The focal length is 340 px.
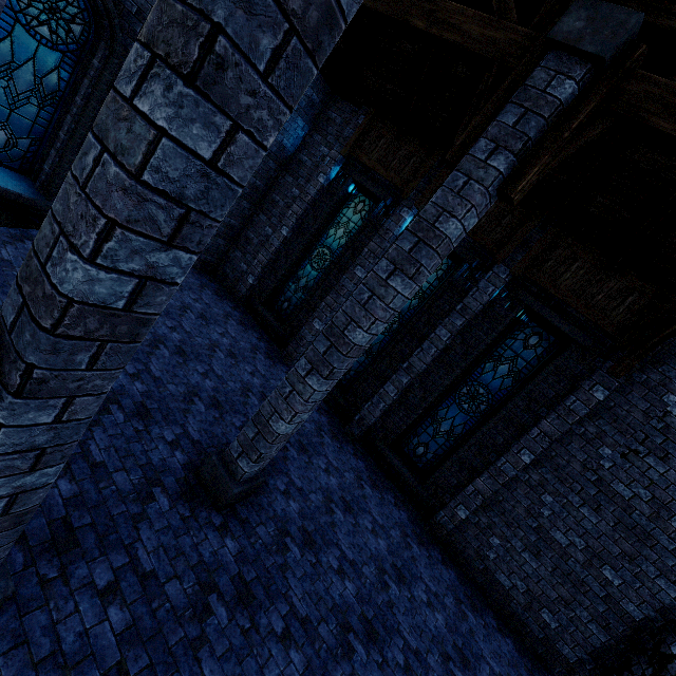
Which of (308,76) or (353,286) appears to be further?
(353,286)

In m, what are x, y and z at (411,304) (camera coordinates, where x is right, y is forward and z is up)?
(2.00, 9.22, 0.91)

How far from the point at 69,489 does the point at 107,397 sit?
1603 millimetres

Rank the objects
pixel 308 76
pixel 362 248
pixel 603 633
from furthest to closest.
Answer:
1. pixel 362 248
2. pixel 603 633
3. pixel 308 76

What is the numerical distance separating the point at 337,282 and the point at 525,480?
6.81m

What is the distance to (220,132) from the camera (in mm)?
1392

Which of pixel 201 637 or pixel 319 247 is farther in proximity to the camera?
pixel 319 247

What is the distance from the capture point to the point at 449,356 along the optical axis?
8.43 m

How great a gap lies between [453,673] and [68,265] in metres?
7.44

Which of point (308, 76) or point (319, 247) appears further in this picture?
point (319, 247)

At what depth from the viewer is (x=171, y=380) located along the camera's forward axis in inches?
251

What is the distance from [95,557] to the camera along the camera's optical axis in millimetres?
3518

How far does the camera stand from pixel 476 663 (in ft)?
19.1

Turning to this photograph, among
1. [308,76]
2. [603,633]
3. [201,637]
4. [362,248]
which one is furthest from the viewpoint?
[362,248]

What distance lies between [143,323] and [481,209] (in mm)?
3625

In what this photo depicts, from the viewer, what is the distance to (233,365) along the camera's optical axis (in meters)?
8.25

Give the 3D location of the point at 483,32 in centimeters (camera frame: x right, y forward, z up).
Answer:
(168, 391, 353)

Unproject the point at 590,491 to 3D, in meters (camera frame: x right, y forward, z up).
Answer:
(5.08, 6.79, -3.09)

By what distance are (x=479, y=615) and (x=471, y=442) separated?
3382mm

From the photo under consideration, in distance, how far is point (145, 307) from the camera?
174 centimetres

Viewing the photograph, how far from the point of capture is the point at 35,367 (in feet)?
5.20

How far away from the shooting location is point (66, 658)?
112 inches

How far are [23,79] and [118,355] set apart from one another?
8.27 meters
